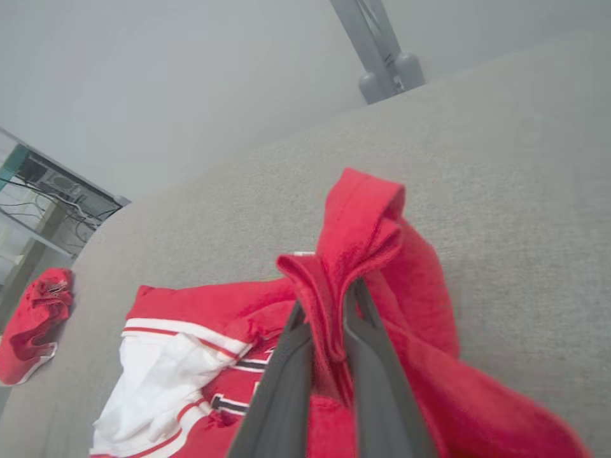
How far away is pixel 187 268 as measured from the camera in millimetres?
334

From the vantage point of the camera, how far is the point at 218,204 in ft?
1.236

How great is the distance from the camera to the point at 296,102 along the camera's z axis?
666mm

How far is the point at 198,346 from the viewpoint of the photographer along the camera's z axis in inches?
8.73

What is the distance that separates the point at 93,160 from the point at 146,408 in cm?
94.0

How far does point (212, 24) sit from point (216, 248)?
0.451m

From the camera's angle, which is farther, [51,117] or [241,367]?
[51,117]

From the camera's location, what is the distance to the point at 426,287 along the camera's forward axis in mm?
145

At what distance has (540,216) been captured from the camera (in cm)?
16.2

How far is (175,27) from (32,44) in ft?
1.087

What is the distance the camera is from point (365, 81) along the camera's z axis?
0.593 metres

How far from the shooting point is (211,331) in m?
0.232

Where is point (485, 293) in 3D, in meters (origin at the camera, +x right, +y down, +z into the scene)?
(0.095, 0.034, 0.156)

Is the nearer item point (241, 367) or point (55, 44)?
point (241, 367)

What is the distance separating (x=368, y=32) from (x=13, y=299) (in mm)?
2469

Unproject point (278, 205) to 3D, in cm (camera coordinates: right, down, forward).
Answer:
(-2.6, -2.2, 30.3)

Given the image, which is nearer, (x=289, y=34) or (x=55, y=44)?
(x=289, y=34)

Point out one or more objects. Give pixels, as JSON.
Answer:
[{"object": "red cloth", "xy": [369, 223]}]
